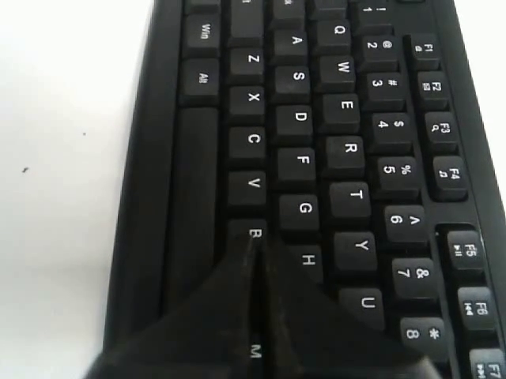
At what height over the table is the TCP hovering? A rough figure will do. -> The drop is 0.03m.
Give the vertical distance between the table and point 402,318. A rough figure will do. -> Its height is 0.02m.
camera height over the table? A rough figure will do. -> The camera is at 0.16m.
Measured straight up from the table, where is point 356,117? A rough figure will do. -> Its height is 0.02m.
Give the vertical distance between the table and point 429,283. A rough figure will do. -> It's 0.02m up.
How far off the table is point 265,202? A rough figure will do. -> Its height is 0.02m.
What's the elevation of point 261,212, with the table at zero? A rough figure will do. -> Its height is 0.02m.
